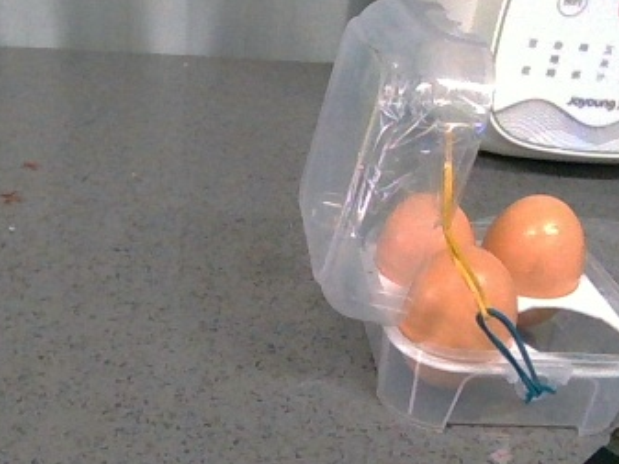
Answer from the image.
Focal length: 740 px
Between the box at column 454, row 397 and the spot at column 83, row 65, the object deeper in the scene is the spot at column 83, row 65.
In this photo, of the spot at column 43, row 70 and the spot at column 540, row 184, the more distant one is the spot at column 43, row 70.
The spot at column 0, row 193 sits 16.7 inches from the camera.
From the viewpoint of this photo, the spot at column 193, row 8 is 28.6 inches away.
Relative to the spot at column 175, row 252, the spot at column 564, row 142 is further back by 5.4 inches.
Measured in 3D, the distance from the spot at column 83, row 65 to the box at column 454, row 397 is 21.7 inches.
